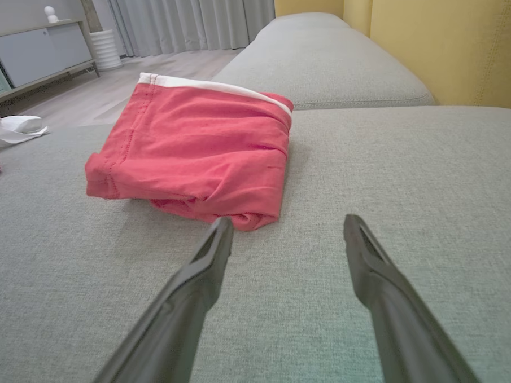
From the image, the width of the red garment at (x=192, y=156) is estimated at 15 cm.
